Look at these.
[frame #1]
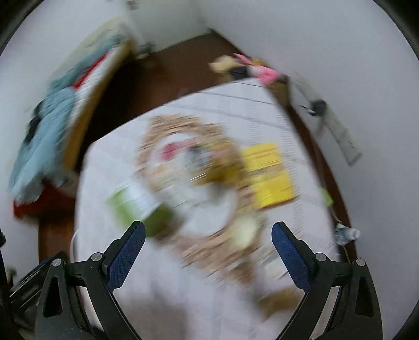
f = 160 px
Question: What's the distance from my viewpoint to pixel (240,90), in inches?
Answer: 13.2 in

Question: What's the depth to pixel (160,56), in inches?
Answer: 62.7 in

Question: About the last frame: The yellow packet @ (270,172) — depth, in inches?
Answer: 9.3 in

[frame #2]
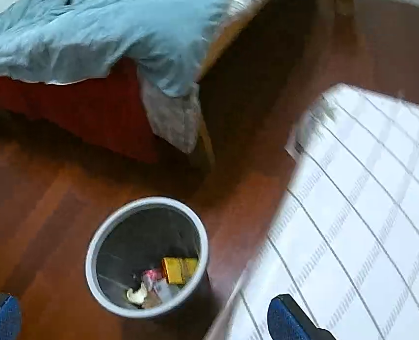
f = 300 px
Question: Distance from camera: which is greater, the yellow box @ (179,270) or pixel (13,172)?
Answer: pixel (13,172)

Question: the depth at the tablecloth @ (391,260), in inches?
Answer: 11.4 in

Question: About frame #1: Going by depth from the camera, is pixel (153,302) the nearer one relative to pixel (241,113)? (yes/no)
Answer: yes

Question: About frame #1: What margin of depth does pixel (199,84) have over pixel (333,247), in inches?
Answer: 35.4 in

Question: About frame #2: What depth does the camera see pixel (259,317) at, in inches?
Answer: 11.1 in

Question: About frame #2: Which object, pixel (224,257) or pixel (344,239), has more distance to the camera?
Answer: pixel (224,257)

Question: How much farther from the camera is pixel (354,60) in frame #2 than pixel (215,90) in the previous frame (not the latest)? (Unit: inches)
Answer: 36.8 in

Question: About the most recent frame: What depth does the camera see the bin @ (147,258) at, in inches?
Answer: 27.6 in

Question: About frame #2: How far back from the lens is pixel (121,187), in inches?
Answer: 40.5 in

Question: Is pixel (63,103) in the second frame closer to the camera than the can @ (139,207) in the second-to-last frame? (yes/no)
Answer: no

